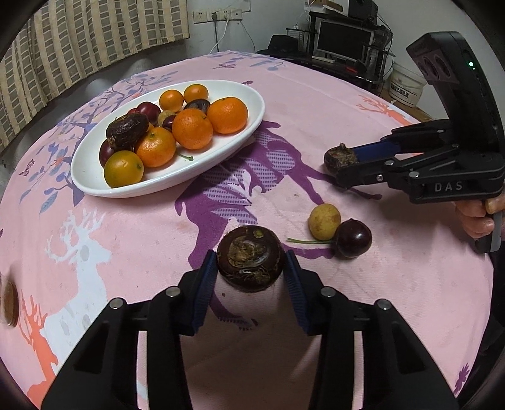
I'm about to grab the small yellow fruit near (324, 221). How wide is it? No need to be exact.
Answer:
about 22 millimetres
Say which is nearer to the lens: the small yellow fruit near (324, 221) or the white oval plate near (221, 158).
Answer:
the small yellow fruit
